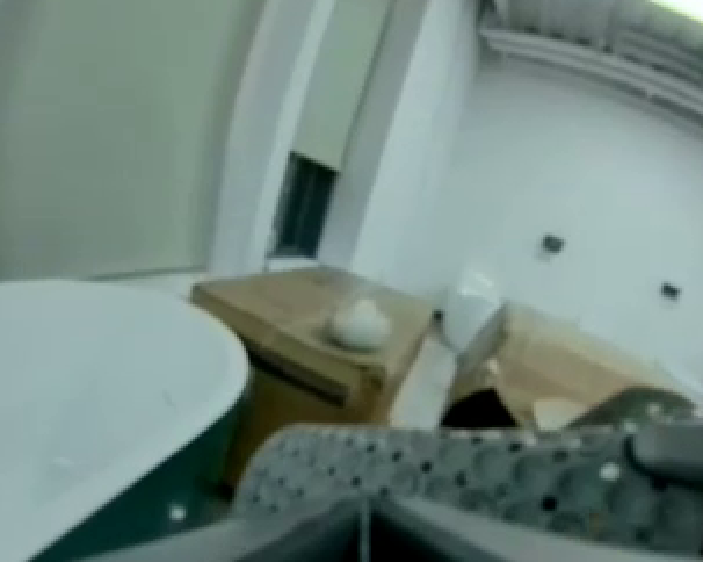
Seen from the camera, the surface at (77, 226) lies at a depth of 81.2 centimetres.
From the viewpoint of this photo, the surface at (312, 286) is 104.8 centimetres away.
Measured point to point, the surface at (87, 110) and the surface at (312, 286) are 77.4 centimetres apart.
From the viewpoint of this photo, the surface at (131, 530) is 27.8 centimetres away.
In this image, the depth of the surface at (70, 131) is roughly 71.8 centimetres.
The estimated depth of the surface at (149, 75) from the camera is 85.4 centimetres.
Depth comparison of the surface at (499, 286) and the surface at (87, 110): the farther is the surface at (499, 286).
The vector from the surface at (149, 75) to the surface at (499, 286) has a length of 294.2 centimetres.
